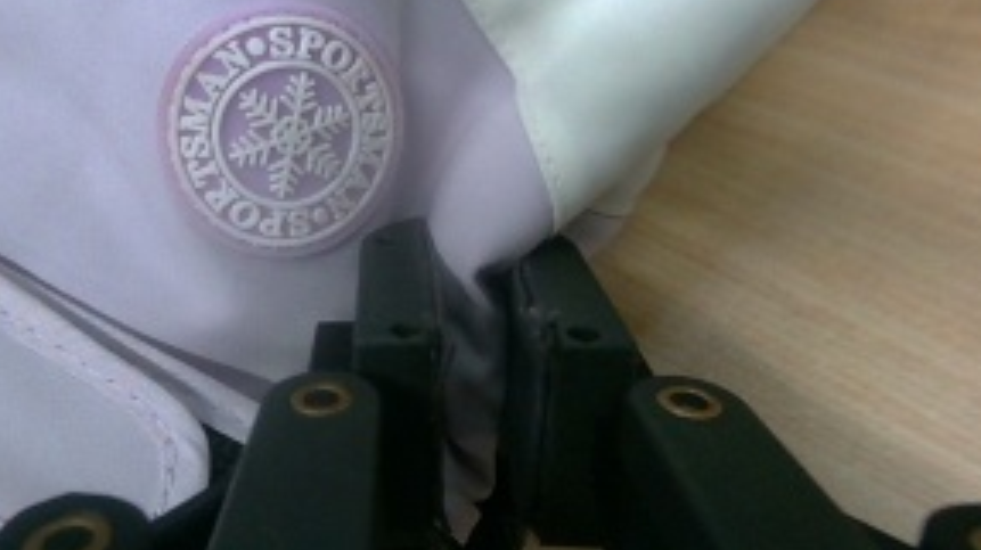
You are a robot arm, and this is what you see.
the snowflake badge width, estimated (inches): 1.1
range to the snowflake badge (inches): 3.5
